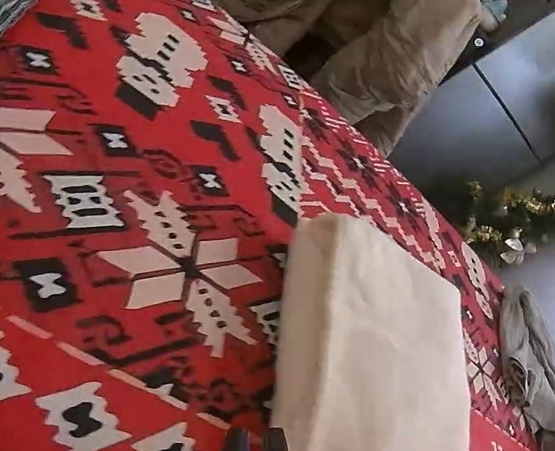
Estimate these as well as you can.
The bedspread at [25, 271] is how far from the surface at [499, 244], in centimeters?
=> About 163.4 centimeters, straight-line.
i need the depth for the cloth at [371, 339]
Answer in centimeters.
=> The depth is 26.1 centimeters.
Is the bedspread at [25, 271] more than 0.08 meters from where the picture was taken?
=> yep
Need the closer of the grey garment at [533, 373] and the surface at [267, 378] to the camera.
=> The surface at [267, 378] is in front.
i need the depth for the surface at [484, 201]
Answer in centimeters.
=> Somewhere near 165.2 centimeters.
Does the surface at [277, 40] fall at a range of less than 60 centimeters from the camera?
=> nope
